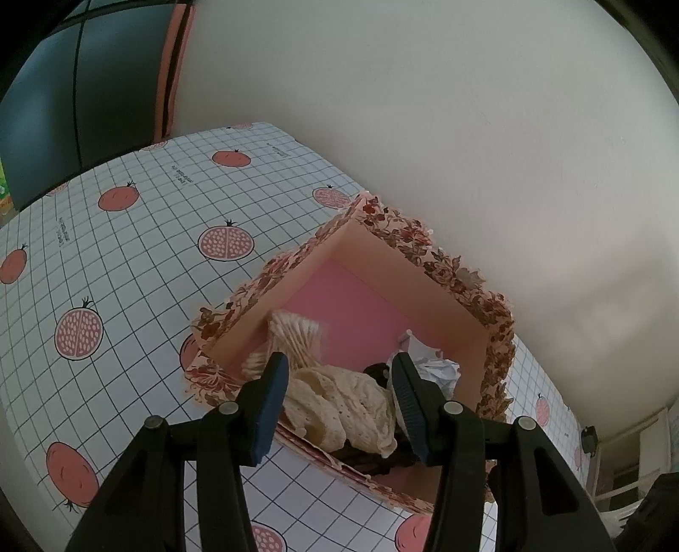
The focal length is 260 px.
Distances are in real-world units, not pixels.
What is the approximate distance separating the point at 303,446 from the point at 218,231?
0.905ft

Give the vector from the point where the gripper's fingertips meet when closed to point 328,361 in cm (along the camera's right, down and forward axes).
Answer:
(-0.9, 3.7, 13.4)

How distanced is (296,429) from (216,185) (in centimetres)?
36.5

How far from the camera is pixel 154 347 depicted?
0.659 feet

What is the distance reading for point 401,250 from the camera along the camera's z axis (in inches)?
11.44

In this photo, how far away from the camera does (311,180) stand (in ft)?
1.468

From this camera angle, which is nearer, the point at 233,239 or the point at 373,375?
the point at 373,375

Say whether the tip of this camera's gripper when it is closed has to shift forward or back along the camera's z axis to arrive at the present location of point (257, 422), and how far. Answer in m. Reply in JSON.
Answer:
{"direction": "back", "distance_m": 0.061}

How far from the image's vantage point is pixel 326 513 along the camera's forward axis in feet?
0.574

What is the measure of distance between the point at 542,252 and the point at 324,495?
52.5 cm

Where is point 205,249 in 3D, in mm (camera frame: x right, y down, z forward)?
(-160, -52, 284)

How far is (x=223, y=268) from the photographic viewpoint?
279 millimetres

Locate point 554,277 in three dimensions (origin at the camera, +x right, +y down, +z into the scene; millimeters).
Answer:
(433, -30, 386)

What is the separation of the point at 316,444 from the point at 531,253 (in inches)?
19.77

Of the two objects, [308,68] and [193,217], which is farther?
[308,68]

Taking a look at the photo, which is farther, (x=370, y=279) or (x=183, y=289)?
(x=370, y=279)

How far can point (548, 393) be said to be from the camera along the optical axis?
390 millimetres

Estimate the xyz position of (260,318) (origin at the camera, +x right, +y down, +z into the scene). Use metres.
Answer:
(-0.071, 0.024, 0.232)

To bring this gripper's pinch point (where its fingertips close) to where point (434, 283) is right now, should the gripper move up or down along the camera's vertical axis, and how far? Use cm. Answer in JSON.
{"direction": "up", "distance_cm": 4.5}

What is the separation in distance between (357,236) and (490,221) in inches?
12.09

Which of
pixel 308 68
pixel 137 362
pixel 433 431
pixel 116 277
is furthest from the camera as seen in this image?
pixel 308 68

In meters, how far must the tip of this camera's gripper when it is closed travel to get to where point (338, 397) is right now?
0.055

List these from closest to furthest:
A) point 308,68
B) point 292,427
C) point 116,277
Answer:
point 292,427, point 116,277, point 308,68

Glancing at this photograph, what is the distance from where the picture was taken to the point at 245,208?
0.347 metres

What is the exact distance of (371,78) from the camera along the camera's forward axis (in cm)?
40.9

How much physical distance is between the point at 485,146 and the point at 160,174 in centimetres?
56.5

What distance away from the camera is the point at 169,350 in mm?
207
